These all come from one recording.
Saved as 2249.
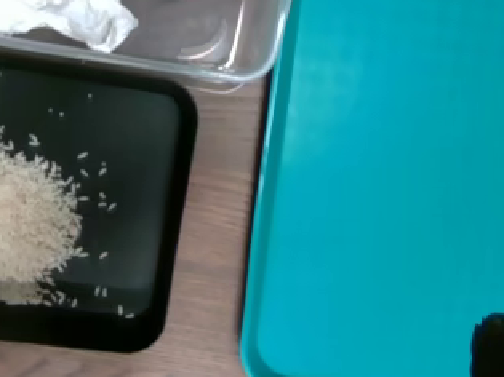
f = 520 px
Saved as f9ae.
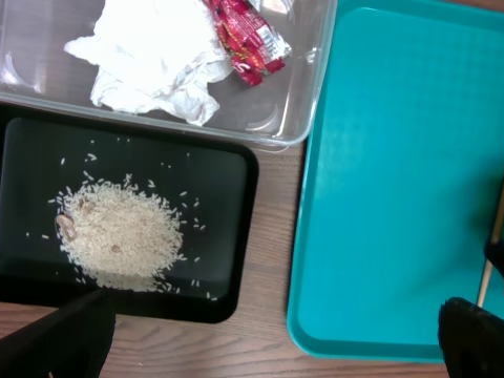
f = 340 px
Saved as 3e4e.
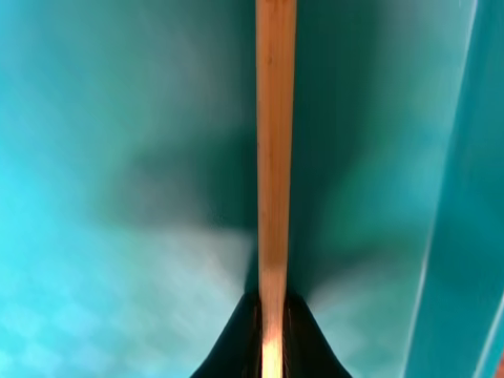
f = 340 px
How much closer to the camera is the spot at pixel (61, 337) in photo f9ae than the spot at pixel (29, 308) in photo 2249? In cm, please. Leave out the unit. 30.3
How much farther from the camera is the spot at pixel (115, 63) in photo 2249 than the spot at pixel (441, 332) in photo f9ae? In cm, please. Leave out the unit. 22.0
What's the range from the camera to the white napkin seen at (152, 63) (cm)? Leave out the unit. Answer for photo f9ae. 34.1
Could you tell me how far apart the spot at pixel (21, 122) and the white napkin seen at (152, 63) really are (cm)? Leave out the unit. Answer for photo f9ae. 15.0
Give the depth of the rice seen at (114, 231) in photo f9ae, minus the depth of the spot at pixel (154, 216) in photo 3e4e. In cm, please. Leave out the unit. 29.2
